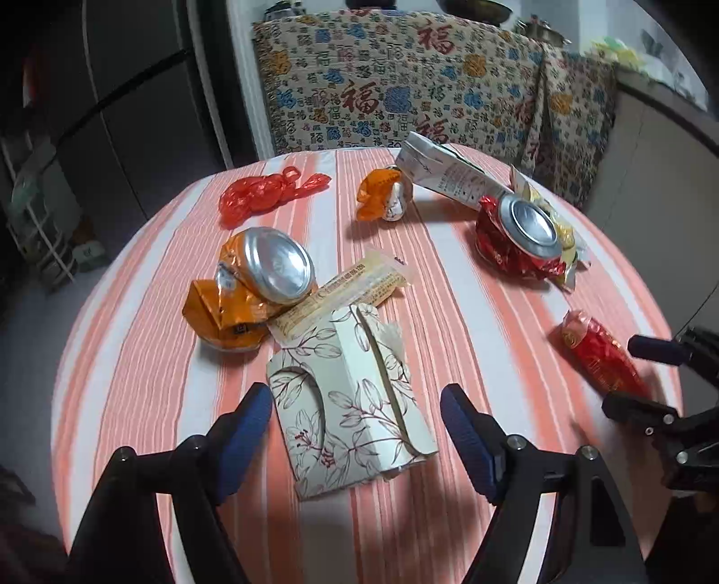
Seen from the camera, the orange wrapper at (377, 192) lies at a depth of 8 inches.
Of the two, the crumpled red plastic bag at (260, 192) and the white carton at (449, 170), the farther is the crumpled red plastic bag.
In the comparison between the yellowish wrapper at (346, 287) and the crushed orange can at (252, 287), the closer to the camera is the crushed orange can.
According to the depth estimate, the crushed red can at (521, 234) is 7 inches from the camera.
